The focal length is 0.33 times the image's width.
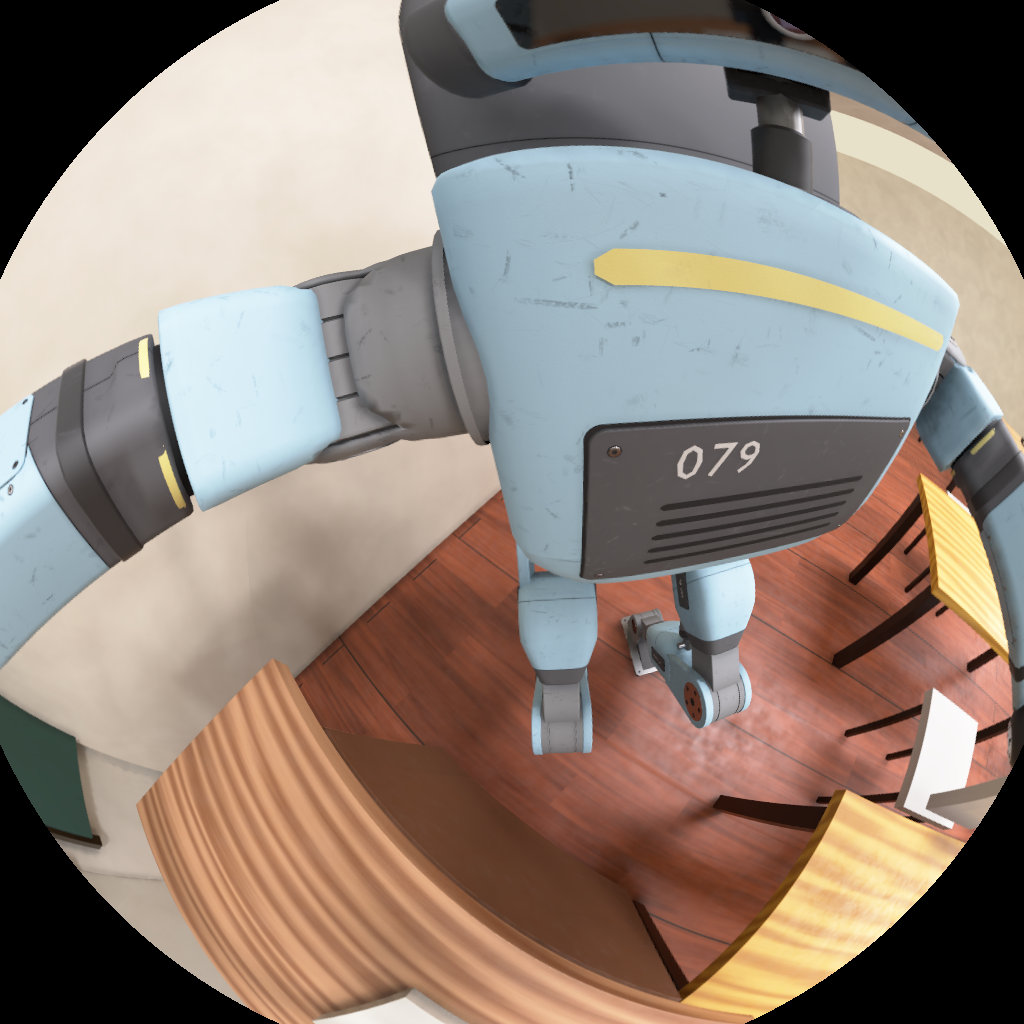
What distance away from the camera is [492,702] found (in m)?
1.035

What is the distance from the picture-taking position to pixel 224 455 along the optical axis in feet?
0.350

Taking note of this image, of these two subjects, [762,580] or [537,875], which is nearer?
[537,875]

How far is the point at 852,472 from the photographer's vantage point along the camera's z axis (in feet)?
0.537

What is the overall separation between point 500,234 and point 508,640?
1229 millimetres

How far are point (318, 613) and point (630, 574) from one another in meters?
1.268

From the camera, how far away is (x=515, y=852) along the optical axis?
0.457m

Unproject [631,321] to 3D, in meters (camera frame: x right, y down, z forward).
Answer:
(0.044, -0.071, 0.107)

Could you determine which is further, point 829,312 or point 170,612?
point 170,612

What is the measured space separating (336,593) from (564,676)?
98.8cm

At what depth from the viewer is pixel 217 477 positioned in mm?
106

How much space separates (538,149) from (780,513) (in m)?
0.260

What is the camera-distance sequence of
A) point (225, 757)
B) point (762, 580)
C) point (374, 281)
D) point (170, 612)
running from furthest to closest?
1. point (762, 580)
2. point (170, 612)
3. point (225, 757)
4. point (374, 281)

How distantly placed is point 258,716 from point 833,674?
5.708 feet

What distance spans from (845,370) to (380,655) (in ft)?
4.737

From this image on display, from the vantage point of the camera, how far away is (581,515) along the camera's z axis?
0.193 m

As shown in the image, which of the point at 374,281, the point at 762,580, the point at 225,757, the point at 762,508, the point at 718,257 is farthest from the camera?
the point at 762,580

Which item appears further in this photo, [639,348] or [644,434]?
[644,434]

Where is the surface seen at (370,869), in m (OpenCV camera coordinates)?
(-0.164, 0.414, 0.208)

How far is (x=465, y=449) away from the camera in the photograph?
1.365 metres

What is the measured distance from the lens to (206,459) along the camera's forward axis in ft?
0.327

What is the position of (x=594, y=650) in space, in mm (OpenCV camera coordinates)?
(291, 489, 1105)

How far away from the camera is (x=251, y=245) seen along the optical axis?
0.447 m
